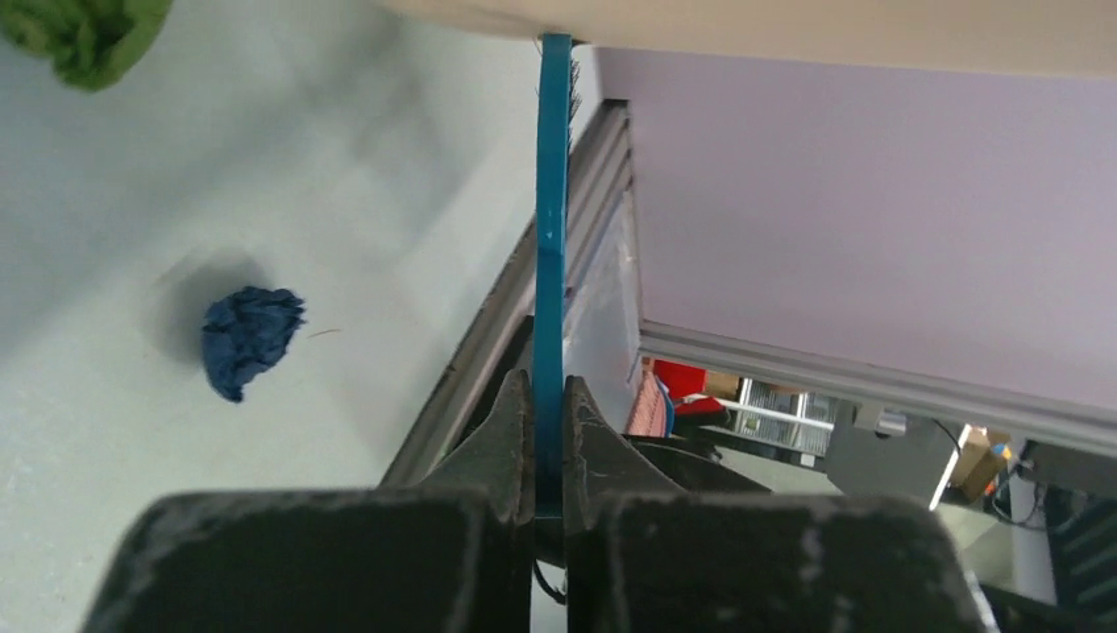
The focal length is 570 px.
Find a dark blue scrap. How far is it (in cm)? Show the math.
Position in the image: (253, 319)
Edge pixels: (207, 373), (285, 290)
Size in the image = sqrt((285 - 207)^2 + (373 - 290)^2) = 114 px
Physical size: about 3.0 cm
Distance from the camera = focal length * physical size / size in the image = 570 * 3.0 / 114 = 15.0 cm
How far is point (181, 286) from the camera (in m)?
0.148
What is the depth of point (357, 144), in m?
0.198
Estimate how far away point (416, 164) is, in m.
0.231
